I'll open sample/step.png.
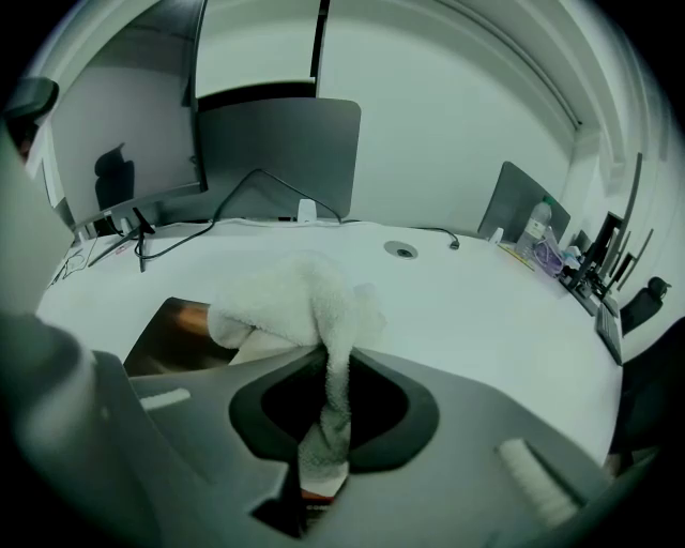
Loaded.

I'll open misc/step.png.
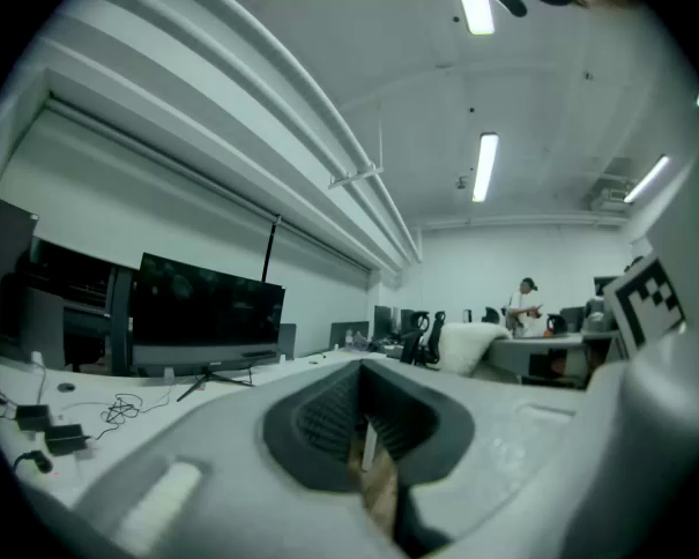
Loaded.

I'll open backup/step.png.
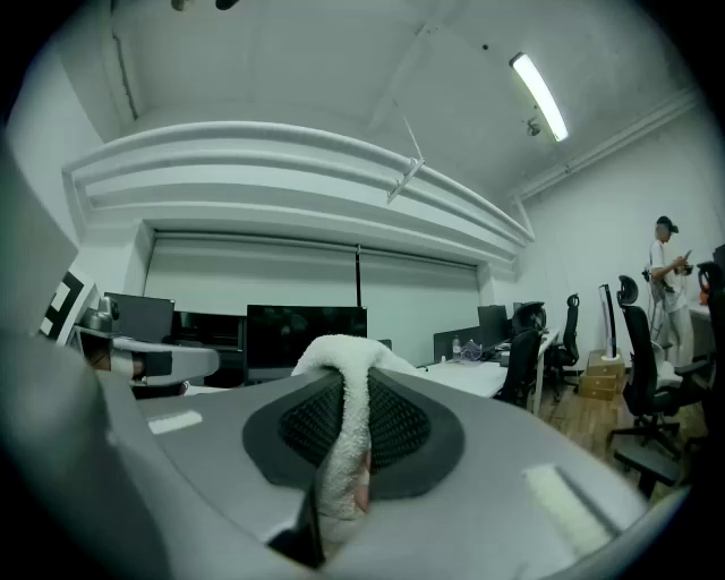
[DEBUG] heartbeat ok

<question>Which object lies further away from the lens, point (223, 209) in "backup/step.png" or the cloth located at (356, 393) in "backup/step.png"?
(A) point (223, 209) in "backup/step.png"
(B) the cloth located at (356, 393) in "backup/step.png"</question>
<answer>(A)</answer>
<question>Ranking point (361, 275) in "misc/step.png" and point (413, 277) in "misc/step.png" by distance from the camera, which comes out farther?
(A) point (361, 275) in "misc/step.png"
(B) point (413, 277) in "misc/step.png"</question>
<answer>(B)</answer>
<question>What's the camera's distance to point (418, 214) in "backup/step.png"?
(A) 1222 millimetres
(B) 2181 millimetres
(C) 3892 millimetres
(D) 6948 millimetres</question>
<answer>(A)</answer>
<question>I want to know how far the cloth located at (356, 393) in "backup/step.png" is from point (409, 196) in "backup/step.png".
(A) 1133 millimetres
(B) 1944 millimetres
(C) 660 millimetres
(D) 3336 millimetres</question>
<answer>(A)</answer>
